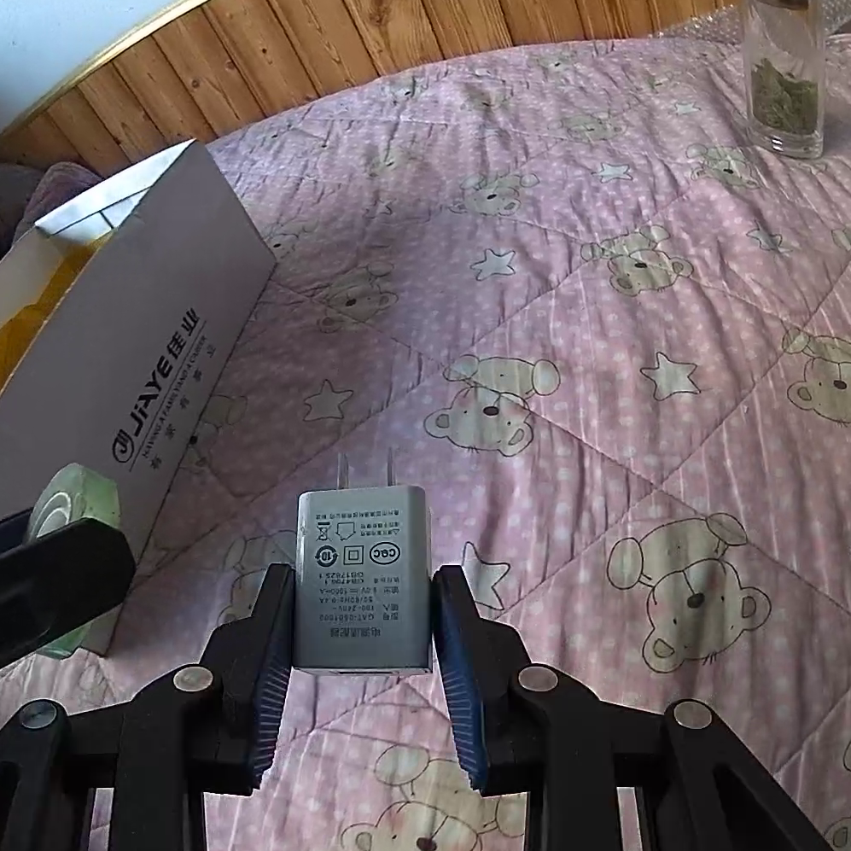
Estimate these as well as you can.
Input: Does moving the box located at column 53, row 371 to where the white charger is mean moving it farther from the camera or closer to the camera?
Output: closer
Input: Using the white charger as the anchor, say whether the box located at column 53, row 371 is right or left of it in the image.
Output: left
Input: Is the white charger more than 4 centimetres wide from edge to edge?
Output: no
Input: With respect to the image's vertical axis, is the white charger displaced down or up from the box located at column 53, row 371?
Output: down
